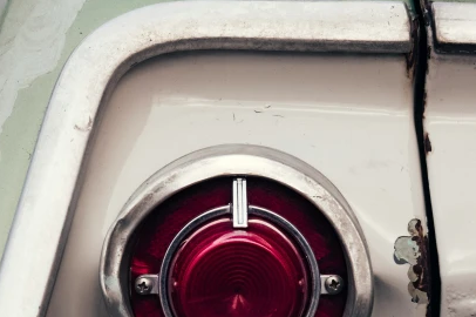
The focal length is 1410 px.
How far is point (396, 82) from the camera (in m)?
0.899
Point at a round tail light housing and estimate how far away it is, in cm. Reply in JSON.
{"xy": [237, 278], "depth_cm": 85.4}
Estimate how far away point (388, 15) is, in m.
0.886
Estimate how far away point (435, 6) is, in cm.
88.9
